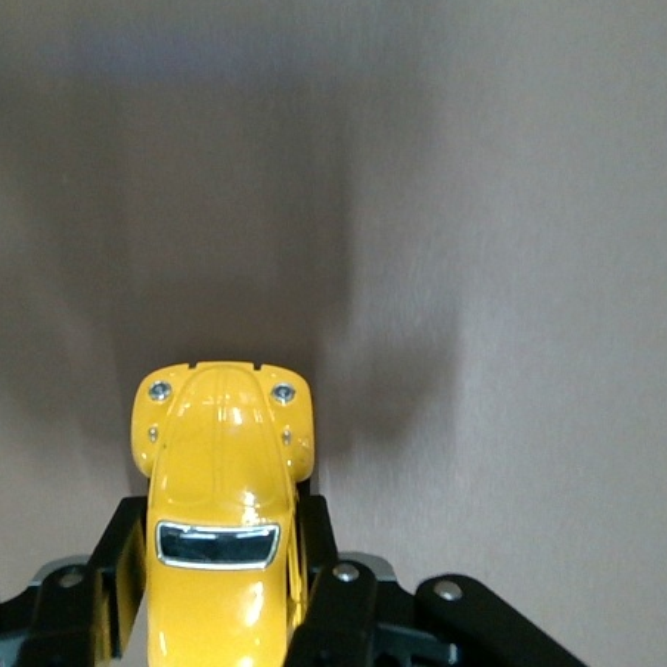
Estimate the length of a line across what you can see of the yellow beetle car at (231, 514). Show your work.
Real size ~ 3.3 cm
Edges: (148, 514), (294, 514)
Size in pixels = 294 - 148 = 146 px
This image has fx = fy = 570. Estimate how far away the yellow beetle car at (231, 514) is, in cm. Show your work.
Depth = focal length * real size / size in pixels = 570 * 3.3 / 146 = 12.9 cm
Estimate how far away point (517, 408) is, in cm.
15.0
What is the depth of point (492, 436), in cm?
15.2
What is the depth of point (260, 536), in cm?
12.7
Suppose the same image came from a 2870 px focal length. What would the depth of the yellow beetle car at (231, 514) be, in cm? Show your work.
Depth = focal length * real size / size in pixels = 2870 * 3.3 / 146 = 64.9 cm
